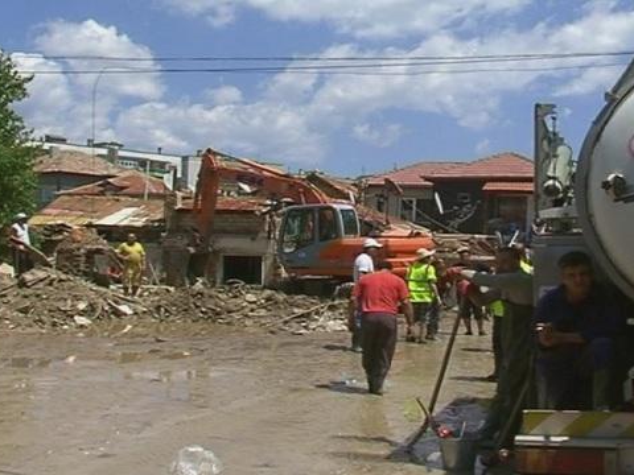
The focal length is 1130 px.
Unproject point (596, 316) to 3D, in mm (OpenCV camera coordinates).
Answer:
(1691, 476, 6865)

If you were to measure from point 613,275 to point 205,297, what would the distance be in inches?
765

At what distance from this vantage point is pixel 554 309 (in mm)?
7029

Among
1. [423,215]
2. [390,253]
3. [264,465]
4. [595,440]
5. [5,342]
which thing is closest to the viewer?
[595,440]

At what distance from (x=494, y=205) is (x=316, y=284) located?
25.1m

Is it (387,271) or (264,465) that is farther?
(387,271)

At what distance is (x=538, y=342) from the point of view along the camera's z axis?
7113mm

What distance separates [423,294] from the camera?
19.7 meters

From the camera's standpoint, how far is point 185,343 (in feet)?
66.5

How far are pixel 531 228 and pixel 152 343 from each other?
1257cm

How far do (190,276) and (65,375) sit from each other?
17088 mm

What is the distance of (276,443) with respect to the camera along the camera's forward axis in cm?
1018

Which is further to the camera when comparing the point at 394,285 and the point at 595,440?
the point at 394,285

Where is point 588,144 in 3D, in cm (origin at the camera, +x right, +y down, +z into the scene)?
(160, -55, 668)

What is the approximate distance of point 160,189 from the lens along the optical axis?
58747 mm

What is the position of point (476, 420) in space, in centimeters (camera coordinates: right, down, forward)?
(164, 188, 1165)

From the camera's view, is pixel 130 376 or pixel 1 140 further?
pixel 1 140

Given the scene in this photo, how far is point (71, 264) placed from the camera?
29.4 meters

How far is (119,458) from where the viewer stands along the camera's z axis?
30.7 ft

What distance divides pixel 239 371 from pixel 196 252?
16.3 metres

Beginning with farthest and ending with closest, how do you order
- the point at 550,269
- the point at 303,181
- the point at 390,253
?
1. the point at 303,181
2. the point at 390,253
3. the point at 550,269

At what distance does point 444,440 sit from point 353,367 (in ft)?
26.8

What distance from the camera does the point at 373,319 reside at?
13306mm
